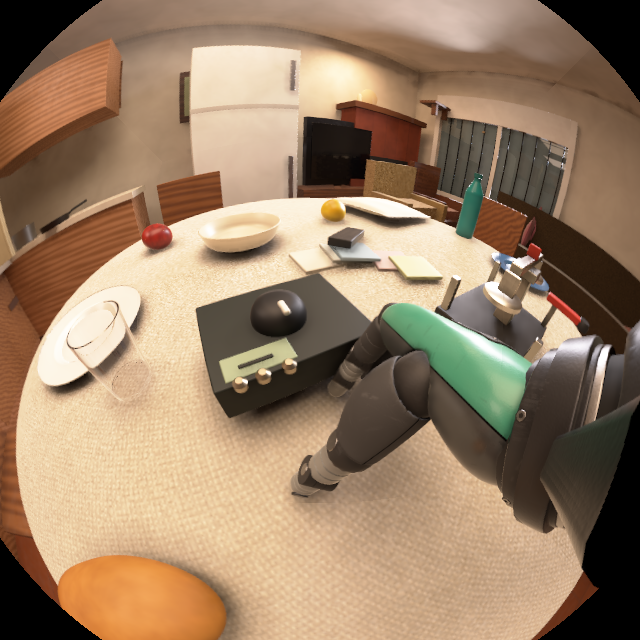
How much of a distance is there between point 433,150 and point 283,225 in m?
3.372

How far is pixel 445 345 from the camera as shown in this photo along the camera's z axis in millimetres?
83

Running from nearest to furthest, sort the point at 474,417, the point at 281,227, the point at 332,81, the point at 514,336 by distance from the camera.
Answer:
the point at 474,417
the point at 514,336
the point at 281,227
the point at 332,81

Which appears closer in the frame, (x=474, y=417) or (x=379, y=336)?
(x=474, y=417)

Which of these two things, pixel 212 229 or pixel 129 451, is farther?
pixel 212 229

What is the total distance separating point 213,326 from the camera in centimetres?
21.4

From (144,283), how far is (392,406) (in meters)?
0.525

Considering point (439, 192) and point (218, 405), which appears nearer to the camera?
point (218, 405)

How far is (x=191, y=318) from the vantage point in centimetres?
32.1

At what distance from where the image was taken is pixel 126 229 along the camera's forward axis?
1.207 meters

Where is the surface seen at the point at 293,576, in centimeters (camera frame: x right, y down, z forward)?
(-2.0, 19.8, 10.0)

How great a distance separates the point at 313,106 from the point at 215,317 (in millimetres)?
3000

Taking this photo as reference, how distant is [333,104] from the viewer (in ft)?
6.475

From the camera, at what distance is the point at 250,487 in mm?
159

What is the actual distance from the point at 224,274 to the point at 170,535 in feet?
1.377

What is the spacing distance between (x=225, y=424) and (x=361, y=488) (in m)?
0.143

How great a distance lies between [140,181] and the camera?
1.563 metres

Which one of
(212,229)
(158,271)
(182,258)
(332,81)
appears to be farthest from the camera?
(332,81)

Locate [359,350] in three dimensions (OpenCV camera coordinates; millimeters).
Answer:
(32, 25, 186)

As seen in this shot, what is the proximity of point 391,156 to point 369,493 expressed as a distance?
3364 mm

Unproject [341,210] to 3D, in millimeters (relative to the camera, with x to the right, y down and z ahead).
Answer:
(65, -330, 649)

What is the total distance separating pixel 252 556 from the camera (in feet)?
0.362

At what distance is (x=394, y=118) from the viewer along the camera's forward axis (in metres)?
2.078
